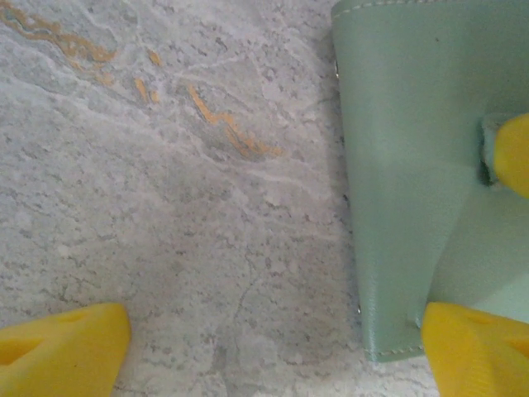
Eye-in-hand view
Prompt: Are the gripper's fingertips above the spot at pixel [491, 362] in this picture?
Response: yes

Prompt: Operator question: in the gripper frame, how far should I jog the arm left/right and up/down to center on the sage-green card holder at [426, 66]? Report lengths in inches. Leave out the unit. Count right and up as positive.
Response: (1.6, 2.6)

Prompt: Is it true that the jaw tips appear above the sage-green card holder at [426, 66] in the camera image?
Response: no

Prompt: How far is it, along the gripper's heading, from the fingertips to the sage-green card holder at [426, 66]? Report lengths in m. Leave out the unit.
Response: 0.024

